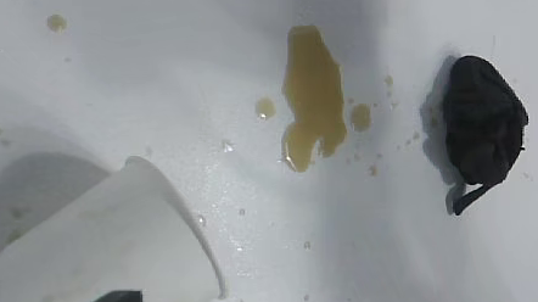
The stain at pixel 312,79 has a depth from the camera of 0.370 metres.
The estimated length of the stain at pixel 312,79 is 0.071 metres.
